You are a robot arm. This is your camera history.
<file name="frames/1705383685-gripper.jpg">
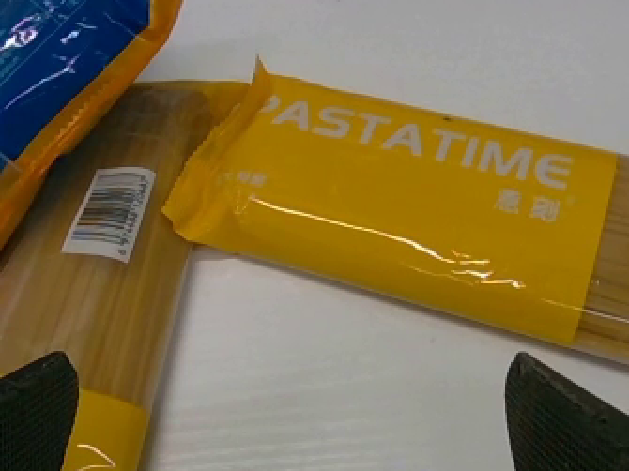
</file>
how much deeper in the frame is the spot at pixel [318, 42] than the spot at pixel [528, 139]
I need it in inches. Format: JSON {"answer_in": 2.9}
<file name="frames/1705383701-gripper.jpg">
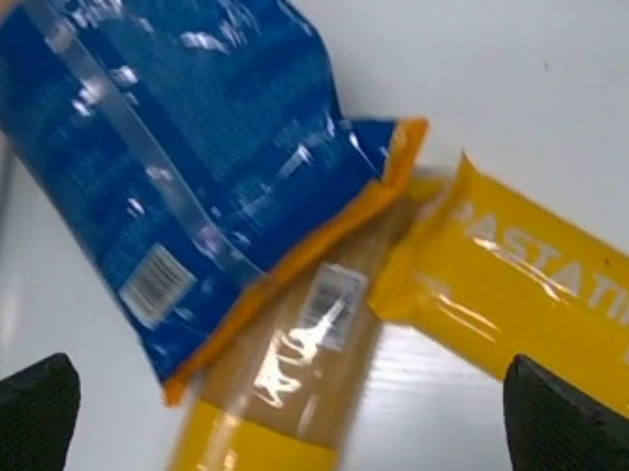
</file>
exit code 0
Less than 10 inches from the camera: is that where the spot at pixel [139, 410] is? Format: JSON {"answer": false}
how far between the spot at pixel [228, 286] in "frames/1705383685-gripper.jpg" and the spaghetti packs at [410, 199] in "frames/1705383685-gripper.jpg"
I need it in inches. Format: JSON {"answer_in": 3.0}
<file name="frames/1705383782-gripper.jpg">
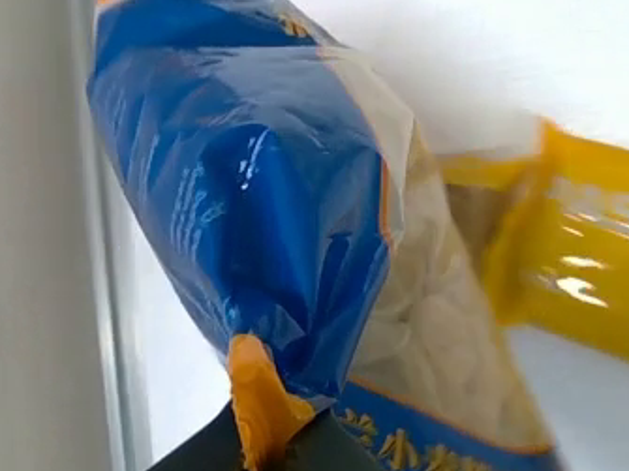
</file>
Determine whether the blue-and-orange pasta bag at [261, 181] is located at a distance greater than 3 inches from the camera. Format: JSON {"answer": true}
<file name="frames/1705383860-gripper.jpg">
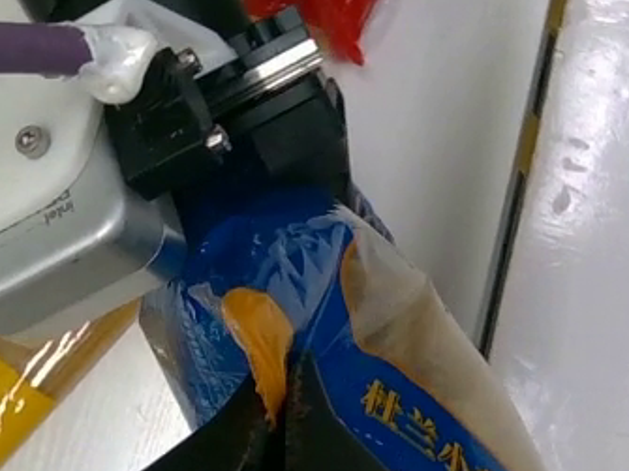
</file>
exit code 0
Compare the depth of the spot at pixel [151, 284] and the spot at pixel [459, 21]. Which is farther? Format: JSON {"answer": "spot at pixel [459, 21]"}
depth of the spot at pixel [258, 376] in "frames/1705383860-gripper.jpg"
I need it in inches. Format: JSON {"answer_in": 4.8}
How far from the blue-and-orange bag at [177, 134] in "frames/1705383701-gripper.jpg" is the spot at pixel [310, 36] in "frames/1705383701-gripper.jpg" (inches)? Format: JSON {"answer_in": 3.0}
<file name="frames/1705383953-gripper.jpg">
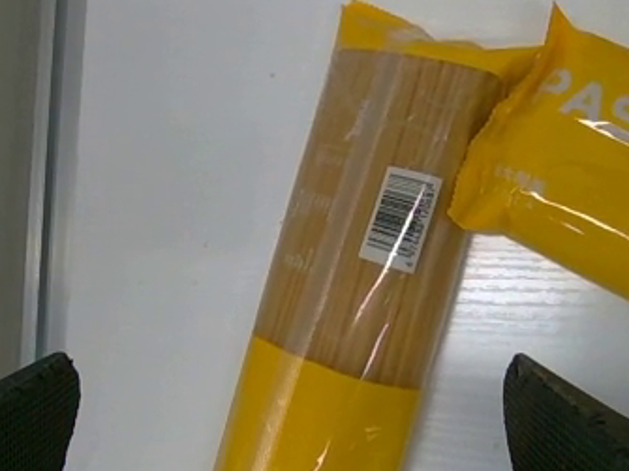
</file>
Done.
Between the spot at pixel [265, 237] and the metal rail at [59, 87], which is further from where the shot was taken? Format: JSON {"answer": "metal rail at [59, 87]"}
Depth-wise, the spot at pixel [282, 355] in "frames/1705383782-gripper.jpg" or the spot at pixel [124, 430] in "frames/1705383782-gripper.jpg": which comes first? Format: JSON {"answer": "spot at pixel [282, 355] in \"frames/1705383782-gripper.jpg\""}
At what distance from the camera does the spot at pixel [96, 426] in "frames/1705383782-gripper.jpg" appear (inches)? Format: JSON {"answer_in": 18.0}
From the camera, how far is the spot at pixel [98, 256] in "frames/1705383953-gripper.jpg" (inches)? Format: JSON {"answer_in": 15.1}
